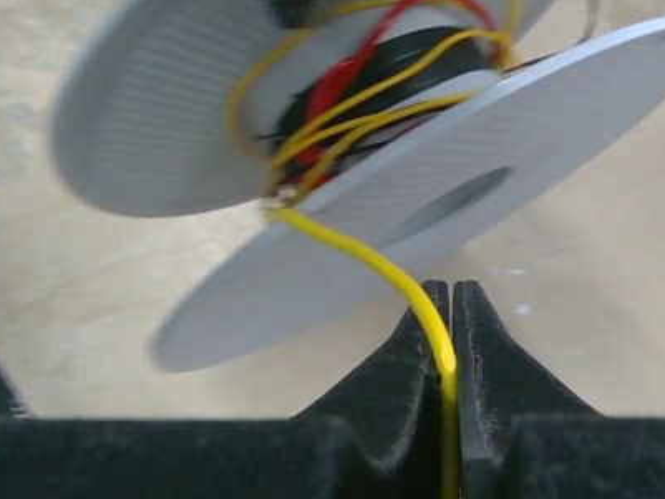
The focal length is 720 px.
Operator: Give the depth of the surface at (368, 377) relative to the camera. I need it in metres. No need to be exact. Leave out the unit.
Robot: 0.09
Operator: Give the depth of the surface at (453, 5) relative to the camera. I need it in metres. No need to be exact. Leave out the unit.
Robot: 0.21
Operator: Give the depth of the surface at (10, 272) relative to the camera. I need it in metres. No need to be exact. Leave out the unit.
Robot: 0.41
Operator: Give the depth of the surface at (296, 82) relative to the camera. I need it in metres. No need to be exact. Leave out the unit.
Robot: 0.22
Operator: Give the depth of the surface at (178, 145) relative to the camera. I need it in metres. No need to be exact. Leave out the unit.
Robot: 0.24
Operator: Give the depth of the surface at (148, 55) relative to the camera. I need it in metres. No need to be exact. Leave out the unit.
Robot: 0.20
